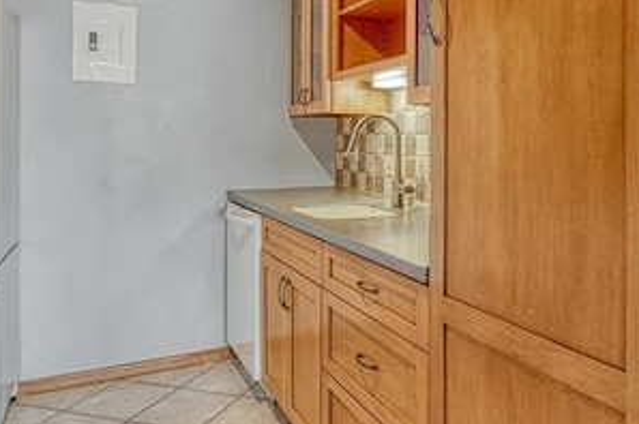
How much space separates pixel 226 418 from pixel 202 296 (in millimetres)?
775

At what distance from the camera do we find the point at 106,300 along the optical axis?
326cm

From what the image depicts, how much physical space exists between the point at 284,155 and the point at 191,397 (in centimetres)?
130

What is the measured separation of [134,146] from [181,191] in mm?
320

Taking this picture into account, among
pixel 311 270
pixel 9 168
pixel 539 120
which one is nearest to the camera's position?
pixel 539 120

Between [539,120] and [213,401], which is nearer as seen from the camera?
[539,120]

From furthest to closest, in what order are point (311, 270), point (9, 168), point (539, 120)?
1. point (9, 168)
2. point (311, 270)
3. point (539, 120)

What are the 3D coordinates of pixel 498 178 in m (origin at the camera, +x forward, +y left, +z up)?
(1.11, -0.33, 0.06)

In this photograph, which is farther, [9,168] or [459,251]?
[9,168]

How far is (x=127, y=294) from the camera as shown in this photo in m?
3.30

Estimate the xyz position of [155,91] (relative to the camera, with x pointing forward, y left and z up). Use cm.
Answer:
(324, 80, 62)

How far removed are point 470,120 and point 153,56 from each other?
239 centimetres

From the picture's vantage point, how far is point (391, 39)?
9.64ft

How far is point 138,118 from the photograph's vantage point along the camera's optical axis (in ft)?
10.6

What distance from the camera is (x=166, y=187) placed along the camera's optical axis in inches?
130

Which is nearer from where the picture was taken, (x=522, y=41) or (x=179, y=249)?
(x=522, y=41)

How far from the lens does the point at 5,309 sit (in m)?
2.62

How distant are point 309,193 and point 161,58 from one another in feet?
3.31

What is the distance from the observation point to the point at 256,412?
2.86 metres

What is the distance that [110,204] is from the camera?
3221 millimetres

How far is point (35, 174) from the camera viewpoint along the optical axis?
3085 millimetres

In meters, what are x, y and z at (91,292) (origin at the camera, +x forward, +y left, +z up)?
(3.23, 1.06, -0.36)

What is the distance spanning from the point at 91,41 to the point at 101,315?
4.32 ft
